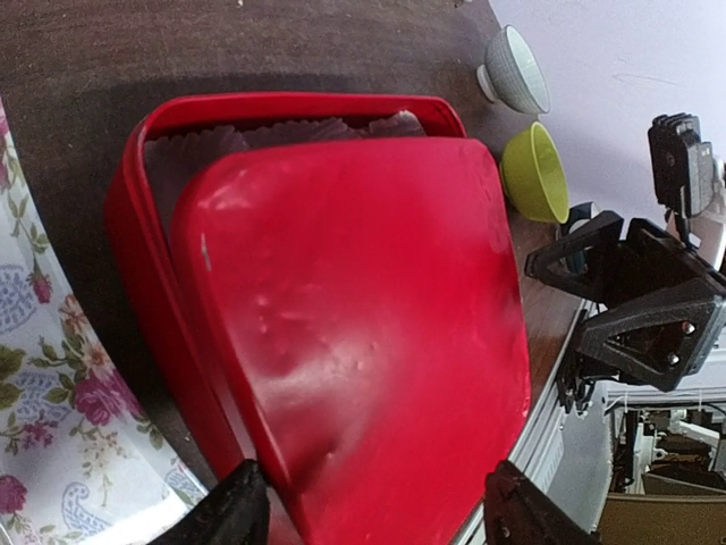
<question>What's the remaining forward stroke to the box at column 142, row 216, in cm? Roughly is fine. Leave out the unit.</question>
<answer>2</answer>
<question>Left or right: where is the box at column 142, row 216 relative to the jaws?</question>
<answer>left</answer>
<question>How far is the box at column 142, row 216 from the tool's pointing line, up or down, in the wrist camera image, in cm? Roughly is fine.</question>
<answer>7 up</answer>
